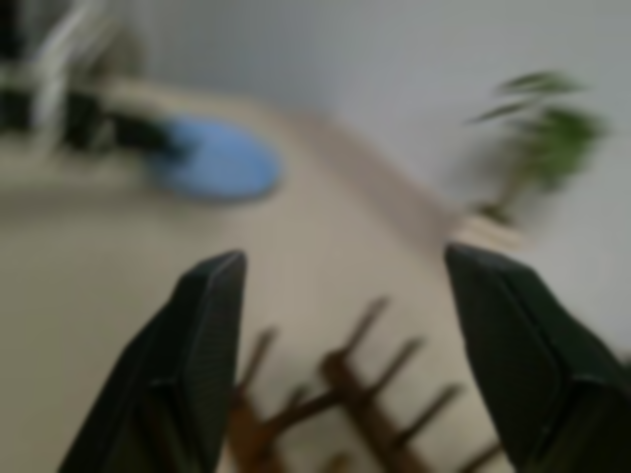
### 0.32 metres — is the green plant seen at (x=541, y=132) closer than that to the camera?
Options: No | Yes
No

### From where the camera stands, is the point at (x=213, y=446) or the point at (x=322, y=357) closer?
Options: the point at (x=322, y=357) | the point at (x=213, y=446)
the point at (x=213, y=446)

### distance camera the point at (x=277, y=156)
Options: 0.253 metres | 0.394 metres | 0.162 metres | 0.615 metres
0.615 metres

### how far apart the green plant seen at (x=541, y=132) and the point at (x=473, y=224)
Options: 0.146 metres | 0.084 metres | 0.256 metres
0.146 metres

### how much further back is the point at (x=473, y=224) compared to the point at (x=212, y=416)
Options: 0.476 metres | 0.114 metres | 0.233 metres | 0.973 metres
0.476 metres

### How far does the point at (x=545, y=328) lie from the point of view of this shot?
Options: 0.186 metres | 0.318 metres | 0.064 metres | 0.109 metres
0.064 metres

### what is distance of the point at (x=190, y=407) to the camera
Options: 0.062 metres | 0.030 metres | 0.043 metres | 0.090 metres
0.062 metres

